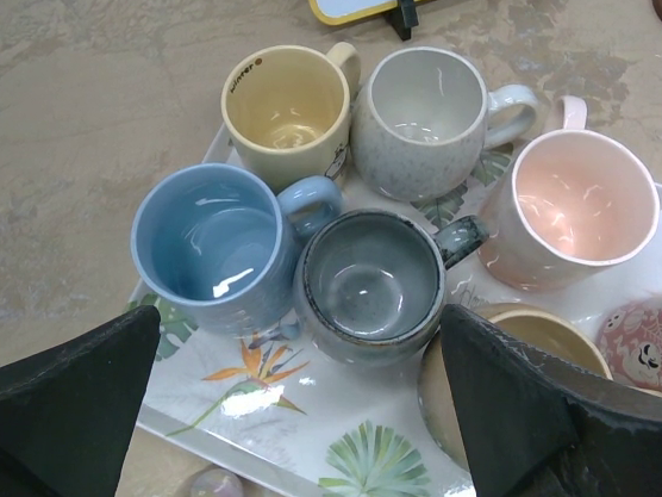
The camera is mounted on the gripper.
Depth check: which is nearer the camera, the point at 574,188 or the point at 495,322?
The point at 495,322 is closer.
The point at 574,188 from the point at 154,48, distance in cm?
About 37.6 cm apart.
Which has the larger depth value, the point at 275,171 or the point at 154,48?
Probably the point at 154,48.
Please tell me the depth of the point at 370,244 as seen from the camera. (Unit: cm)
I'd say 31.3 cm.
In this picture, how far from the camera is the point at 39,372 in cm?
Maybe 8.9 cm.
